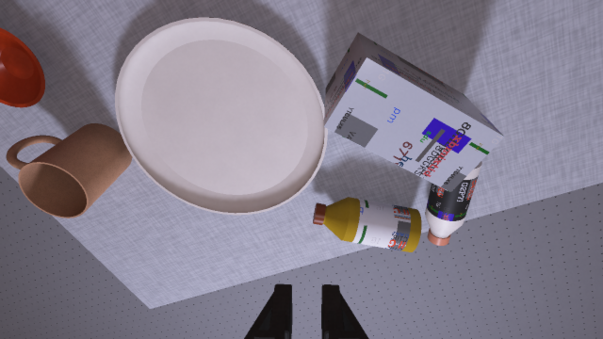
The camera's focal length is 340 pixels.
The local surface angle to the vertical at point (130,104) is 66°.
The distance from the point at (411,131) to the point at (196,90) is 268 millimetres.
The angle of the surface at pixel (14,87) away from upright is 51°.
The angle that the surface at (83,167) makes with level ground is 90°.
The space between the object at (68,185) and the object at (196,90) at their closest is 10 millimetres.
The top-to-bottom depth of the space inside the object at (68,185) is 103 millimetres.
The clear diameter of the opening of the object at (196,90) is 266 millimetres.
